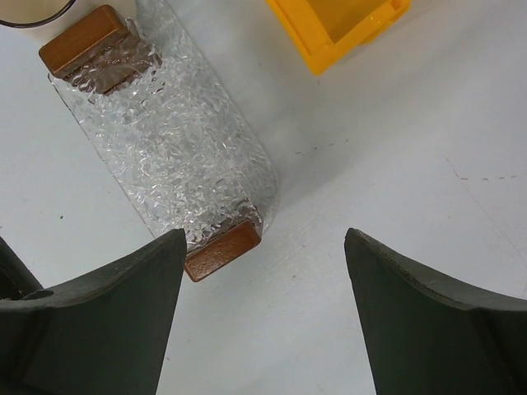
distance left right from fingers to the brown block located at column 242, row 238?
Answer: left: 1.6 cm
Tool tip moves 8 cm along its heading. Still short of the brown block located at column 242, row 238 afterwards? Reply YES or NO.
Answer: NO
